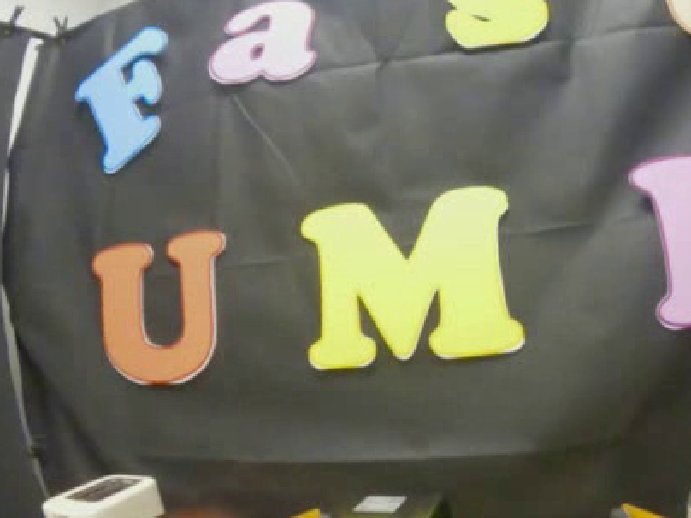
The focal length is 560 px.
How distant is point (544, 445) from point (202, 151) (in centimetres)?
85.7

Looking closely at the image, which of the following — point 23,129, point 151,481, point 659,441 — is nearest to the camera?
point 659,441

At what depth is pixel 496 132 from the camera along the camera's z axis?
2.854 feet

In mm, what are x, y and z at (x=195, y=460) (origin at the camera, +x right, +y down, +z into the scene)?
(-291, 407, 929)

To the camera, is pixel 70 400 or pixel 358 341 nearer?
pixel 358 341

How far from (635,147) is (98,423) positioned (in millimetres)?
1178

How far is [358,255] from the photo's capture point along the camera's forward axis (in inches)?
35.10

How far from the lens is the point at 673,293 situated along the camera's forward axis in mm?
721

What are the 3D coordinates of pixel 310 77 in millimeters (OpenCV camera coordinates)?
(-78, -386, 991)

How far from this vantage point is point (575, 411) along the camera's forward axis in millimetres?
741

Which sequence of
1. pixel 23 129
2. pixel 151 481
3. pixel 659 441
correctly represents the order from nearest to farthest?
pixel 659 441
pixel 151 481
pixel 23 129

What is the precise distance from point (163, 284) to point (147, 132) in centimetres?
36.7

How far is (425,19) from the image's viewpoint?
948mm

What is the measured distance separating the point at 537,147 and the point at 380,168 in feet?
0.864

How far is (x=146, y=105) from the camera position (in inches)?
43.52

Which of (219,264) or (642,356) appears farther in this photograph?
(219,264)

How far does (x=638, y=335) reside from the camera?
729mm

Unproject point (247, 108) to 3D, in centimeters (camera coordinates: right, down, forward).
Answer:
(-19.8, -32.7, 101.8)

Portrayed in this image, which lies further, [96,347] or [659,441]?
[96,347]

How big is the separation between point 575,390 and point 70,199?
1.100 m

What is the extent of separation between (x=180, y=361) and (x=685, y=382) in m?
0.869

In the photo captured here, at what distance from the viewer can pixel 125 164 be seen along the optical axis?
42.59 inches

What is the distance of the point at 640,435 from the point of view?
0.709 metres
